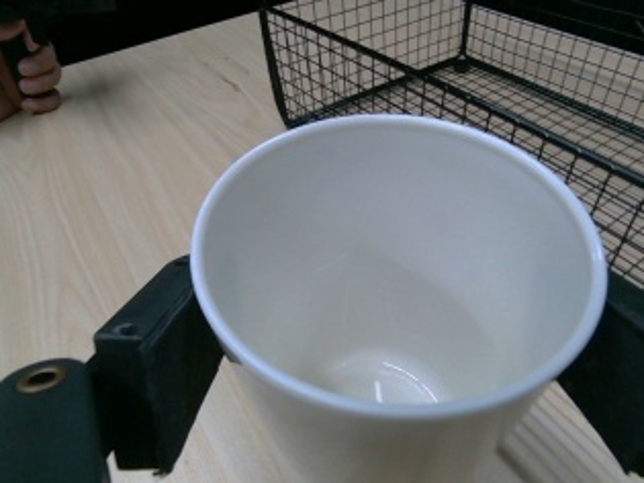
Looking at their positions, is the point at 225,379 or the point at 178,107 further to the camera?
the point at 178,107

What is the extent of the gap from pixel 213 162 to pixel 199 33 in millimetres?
293

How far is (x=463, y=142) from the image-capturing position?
0.08 meters

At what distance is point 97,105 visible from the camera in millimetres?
441

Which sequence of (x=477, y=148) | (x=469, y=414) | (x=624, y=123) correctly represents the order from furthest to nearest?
(x=624, y=123) > (x=477, y=148) > (x=469, y=414)

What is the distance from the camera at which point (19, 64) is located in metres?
0.40

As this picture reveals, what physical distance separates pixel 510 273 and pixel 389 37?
476mm

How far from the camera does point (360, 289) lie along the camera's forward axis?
0.395 ft

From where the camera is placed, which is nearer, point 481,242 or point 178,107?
point 481,242

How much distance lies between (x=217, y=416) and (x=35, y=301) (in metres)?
0.14

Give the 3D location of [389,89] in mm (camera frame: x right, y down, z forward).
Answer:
(62, -139, 405)

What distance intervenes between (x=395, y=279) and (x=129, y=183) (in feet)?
0.93

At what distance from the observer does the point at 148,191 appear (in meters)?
0.33

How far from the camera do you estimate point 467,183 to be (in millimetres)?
87

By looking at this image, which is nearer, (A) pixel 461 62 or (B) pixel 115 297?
(B) pixel 115 297

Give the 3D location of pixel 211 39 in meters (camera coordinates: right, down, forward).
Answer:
(-0.132, -0.243, 0.539)

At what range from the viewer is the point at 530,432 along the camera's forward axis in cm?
18.6

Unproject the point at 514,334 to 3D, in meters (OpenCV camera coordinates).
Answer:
(0.040, 0.019, 0.090)

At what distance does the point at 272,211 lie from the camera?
0.302ft

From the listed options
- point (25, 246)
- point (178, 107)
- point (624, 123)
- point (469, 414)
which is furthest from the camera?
point (178, 107)

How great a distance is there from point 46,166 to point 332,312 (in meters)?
0.34

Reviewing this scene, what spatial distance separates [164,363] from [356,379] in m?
0.08

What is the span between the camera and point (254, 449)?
7.58 inches
